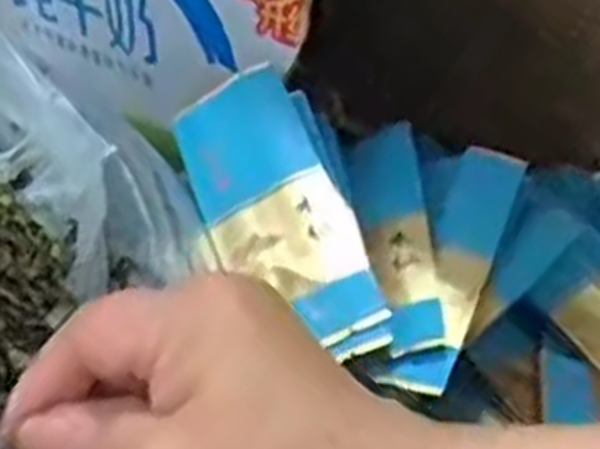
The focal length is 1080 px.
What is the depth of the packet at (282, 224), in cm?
44.6
